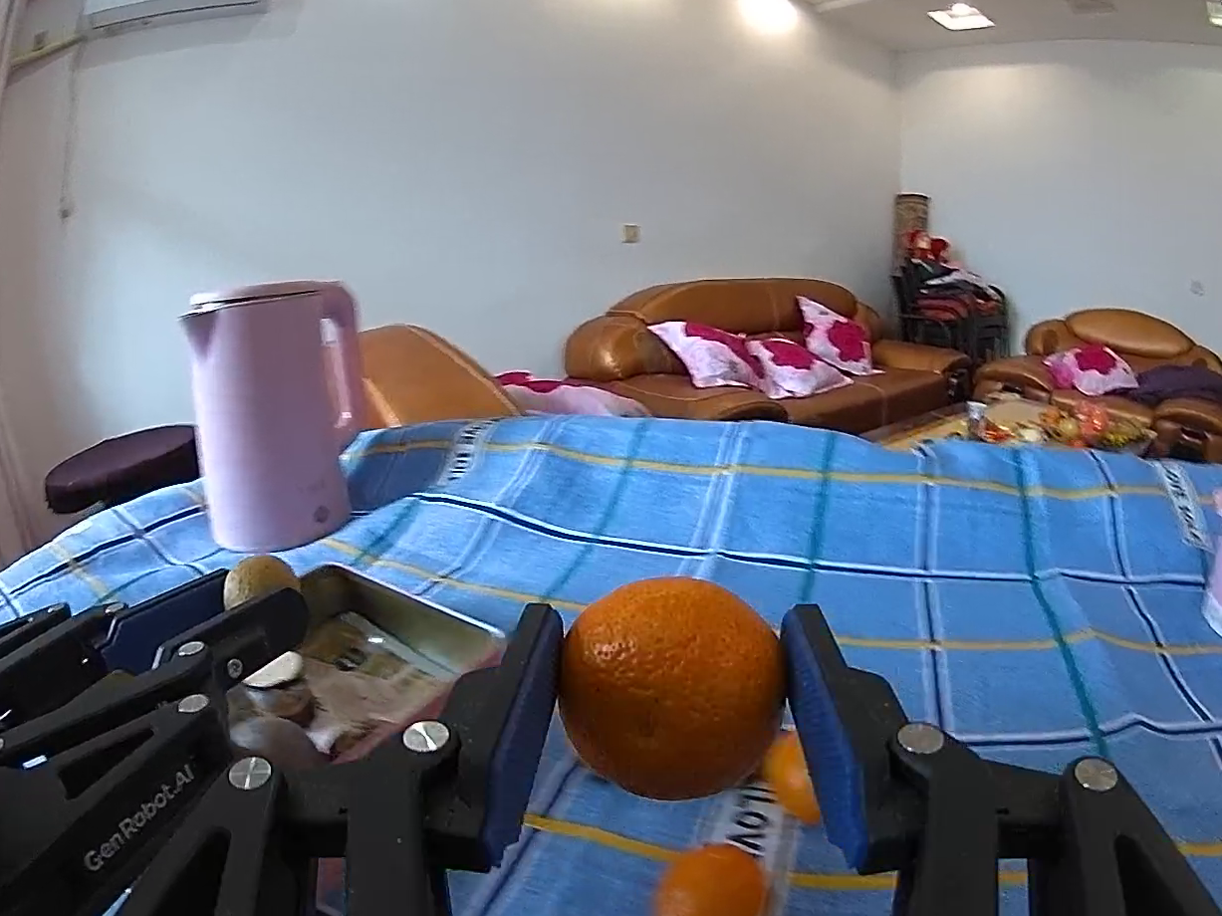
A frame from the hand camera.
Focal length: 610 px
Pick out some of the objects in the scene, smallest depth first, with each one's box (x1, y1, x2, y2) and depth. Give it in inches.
metal tray: [301, 566, 504, 670]; 11.2 in
pink electric kettle: [181, 282, 364, 552]; 16.2 in
brown leather sofa: [359, 325, 521, 427]; 49.0 in
pink floral pillow: [496, 371, 649, 417]; 60.6 in
pink floral pillow: [650, 321, 762, 389]; 94.9 in
brown leather sofa: [565, 278, 969, 434]; 98.7 in
pink floral pillow: [747, 337, 849, 399]; 101.7 in
pink floral pillow: [1044, 344, 1138, 396]; 105.7 in
pink floral pillow: [798, 297, 881, 375]; 119.8 in

